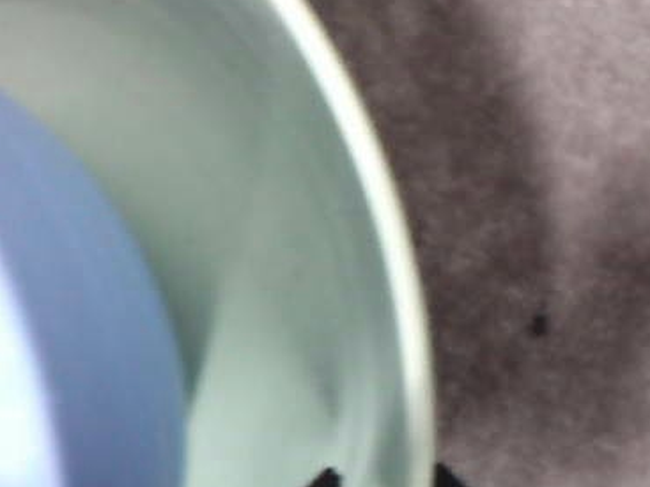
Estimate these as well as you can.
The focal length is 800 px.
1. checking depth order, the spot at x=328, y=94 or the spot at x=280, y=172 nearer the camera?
That would be the spot at x=328, y=94.
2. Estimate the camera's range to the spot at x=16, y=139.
11.1 centimetres, roughly.
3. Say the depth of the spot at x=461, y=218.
12.7 centimetres from the camera.
